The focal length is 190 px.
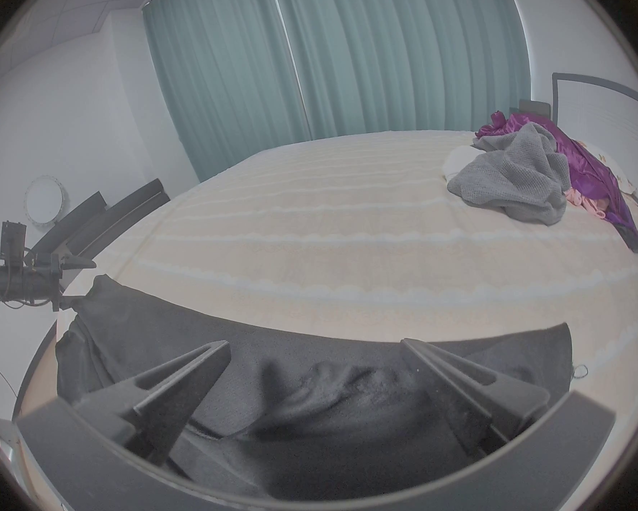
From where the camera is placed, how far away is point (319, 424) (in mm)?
80

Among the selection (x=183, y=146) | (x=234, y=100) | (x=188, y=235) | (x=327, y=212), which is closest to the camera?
(x=327, y=212)

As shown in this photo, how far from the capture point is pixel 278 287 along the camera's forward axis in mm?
173

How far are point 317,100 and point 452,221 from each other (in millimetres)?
1441

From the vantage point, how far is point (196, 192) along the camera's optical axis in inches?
23.92

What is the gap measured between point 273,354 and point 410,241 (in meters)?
0.17

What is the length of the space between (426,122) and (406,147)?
0.88 m

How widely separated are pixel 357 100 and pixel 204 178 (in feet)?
6.24

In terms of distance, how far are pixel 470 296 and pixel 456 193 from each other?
19.1 cm

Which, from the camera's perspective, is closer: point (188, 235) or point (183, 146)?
point (188, 235)

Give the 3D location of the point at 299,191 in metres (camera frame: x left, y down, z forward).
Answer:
(0.038, -0.126, 0.355)

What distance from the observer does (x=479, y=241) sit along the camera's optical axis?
0.16 metres

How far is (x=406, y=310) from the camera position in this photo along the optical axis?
0.13 meters

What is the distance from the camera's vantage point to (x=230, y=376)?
108 millimetres

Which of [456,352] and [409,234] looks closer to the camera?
[456,352]

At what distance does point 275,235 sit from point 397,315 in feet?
0.58

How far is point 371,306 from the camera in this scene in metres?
0.14

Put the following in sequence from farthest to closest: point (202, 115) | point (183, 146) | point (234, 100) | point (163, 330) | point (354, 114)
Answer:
point (183, 146) > point (202, 115) > point (234, 100) > point (354, 114) > point (163, 330)

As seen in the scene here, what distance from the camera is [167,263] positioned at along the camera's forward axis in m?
0.25

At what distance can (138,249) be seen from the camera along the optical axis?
1.070ft

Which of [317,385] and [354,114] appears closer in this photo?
[317,385]

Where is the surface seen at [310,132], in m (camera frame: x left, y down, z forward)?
(0.062, -0.964, 1.303)

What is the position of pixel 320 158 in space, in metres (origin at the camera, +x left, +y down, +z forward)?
(-0.006, -0.310, 0.557)
